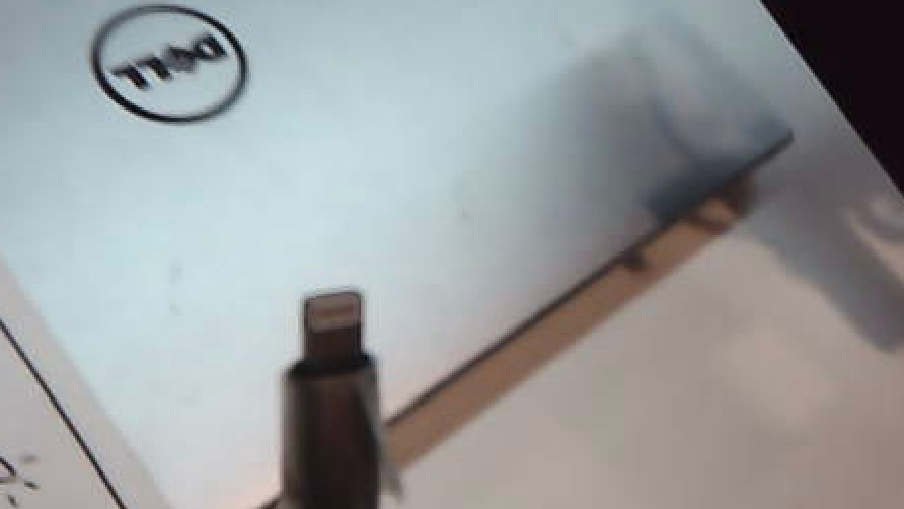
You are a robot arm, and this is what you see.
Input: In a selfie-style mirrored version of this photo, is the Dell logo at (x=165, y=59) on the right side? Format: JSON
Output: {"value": "yes"}
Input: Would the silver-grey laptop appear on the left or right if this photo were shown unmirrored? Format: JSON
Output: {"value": "left"}
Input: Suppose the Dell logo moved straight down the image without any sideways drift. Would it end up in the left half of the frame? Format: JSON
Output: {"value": "yes"}
